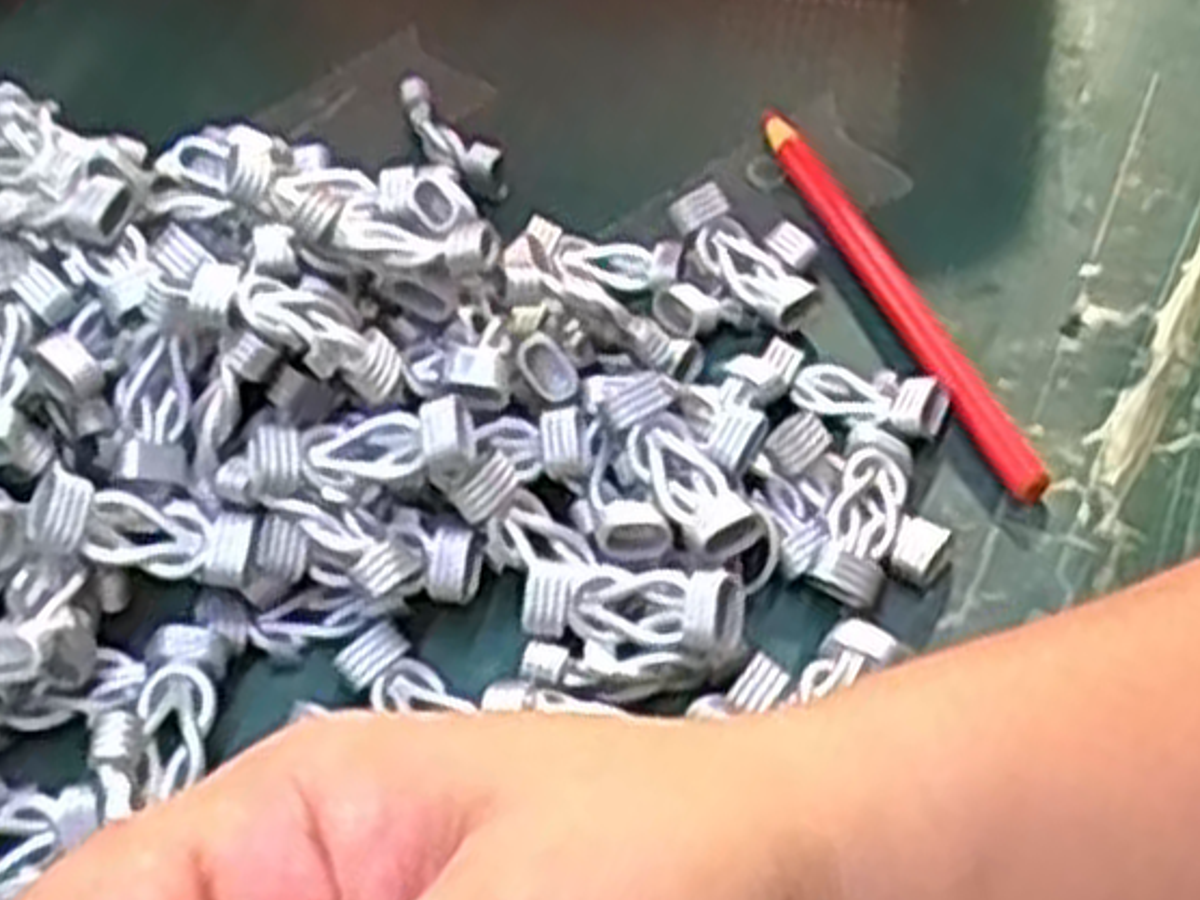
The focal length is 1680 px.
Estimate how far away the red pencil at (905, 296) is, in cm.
41.4
